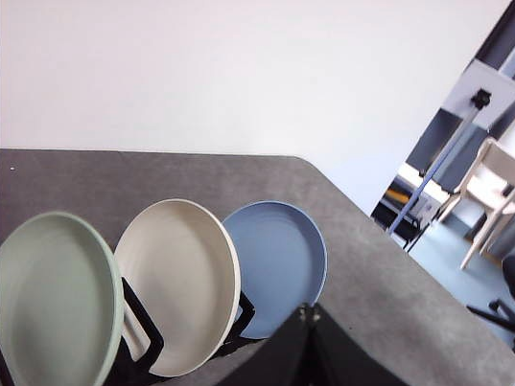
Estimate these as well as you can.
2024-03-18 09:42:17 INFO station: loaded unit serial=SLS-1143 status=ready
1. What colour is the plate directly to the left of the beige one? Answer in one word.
Green
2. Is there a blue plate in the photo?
Yes, there is.
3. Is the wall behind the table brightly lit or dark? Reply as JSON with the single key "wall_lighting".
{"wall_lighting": "bright"}
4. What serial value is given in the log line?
SLS-1143
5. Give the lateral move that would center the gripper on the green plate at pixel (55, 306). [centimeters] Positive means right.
-24.5
